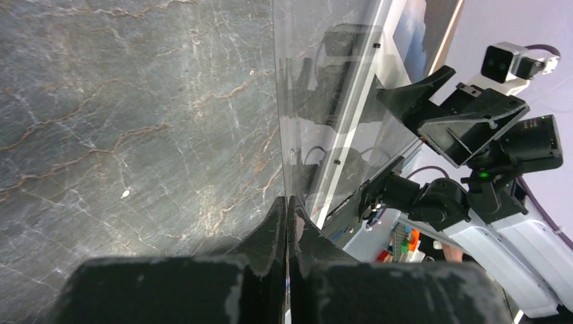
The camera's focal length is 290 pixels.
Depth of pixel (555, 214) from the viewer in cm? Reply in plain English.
From where the picture was taken, pixel (555, 214) is about 66.8 centimetres away.

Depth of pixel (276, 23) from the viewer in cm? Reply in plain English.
From where the picture was taken, pixel (276, 23) is about 19.5 centimetres away.

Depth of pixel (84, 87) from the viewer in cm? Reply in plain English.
From where the picture was taken, pixel (84, 87) is about 12.0 centimetres away.

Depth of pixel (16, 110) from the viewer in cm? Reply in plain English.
From where the picture was taken, pixel (16, 110) is about 10.6 centimetres away.

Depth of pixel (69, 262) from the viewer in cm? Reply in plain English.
From where the picture was taken, pixel (69, 262) is about 14.1 centimetres away.

